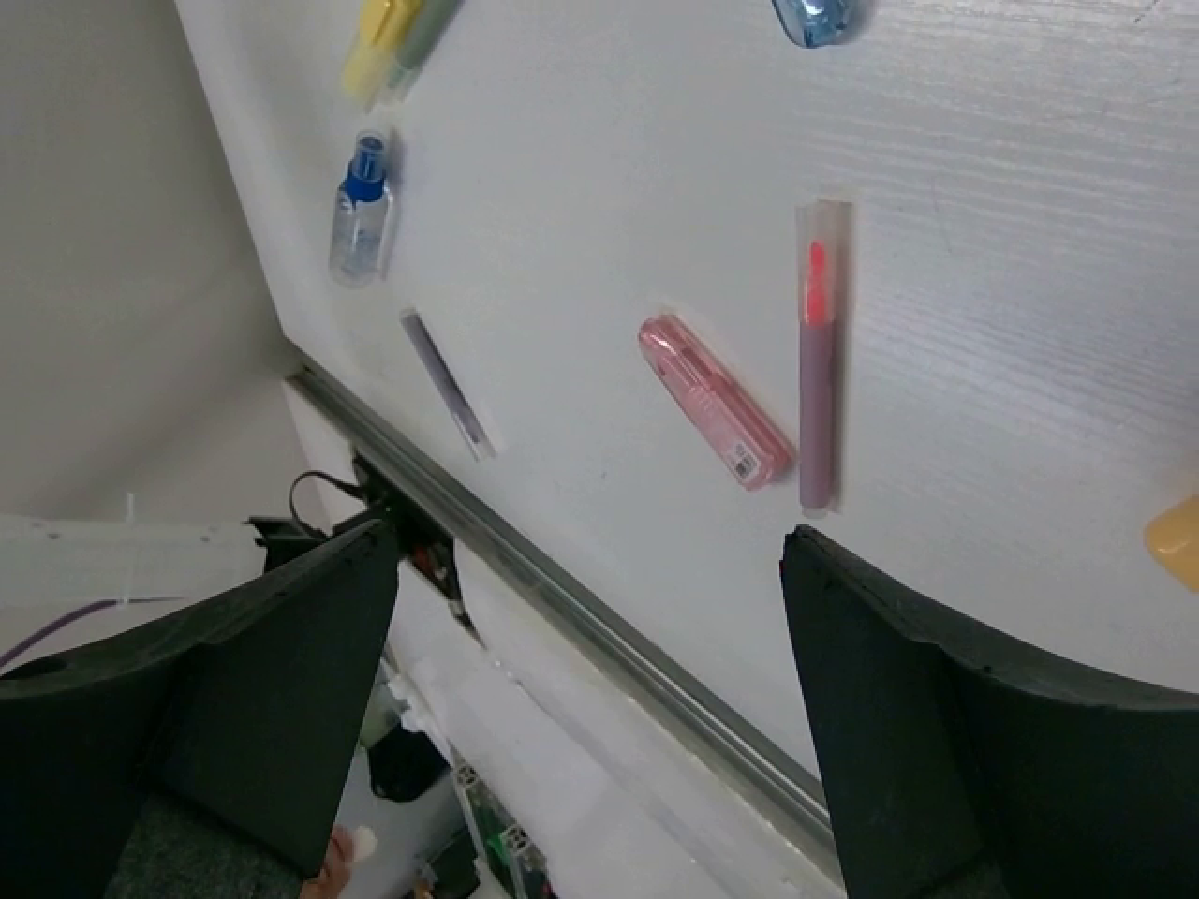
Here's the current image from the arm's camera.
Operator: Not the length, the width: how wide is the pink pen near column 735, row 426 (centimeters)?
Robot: My estimate is 2.4 centimetres.
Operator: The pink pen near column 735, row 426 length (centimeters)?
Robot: Looks like 8.4 centimetres.
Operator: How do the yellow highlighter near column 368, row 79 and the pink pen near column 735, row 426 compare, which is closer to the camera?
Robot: The pink pen, I think.
